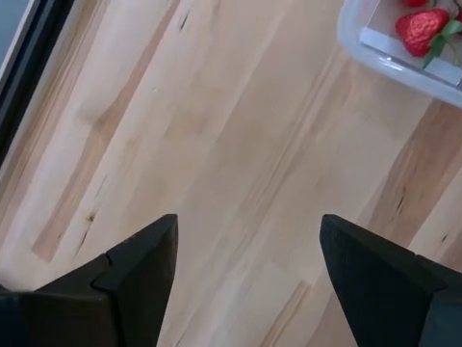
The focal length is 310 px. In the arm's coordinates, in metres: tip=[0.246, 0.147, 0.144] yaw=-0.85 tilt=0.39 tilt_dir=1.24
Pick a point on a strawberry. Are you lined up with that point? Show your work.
Strawberry: at (423, 30)
Where the gripper would land: (277, 196)
Gap right in the picture ≈ 0.102 m
Gap up in the picture ≈ 0.118 m
Picture right, in the arm's axes = (cos(yaw), sin(yaw)) = (cos(-0.85), sin(-0.85)) = (0.660, -0.751)
Picture up, in the arm's axes = (-sin(yaw), cos(yaw)) = (0.751, 0.660)
Move = gap right · picture right + gap up · picture up = 0.102 · (0.660, -0.751) + 0.118 · (0.751, 0.660) = (0.156, 0.001) m
Target = tip + move = (0.246, 0.147) + (0.156, 0.001) = (0.402, 0.148) m
Length of the move = √(0.156² + 0.001²) = 0.156 m
Lined up (within 0.02 m)? 0.156 ≥ 0.02, so no
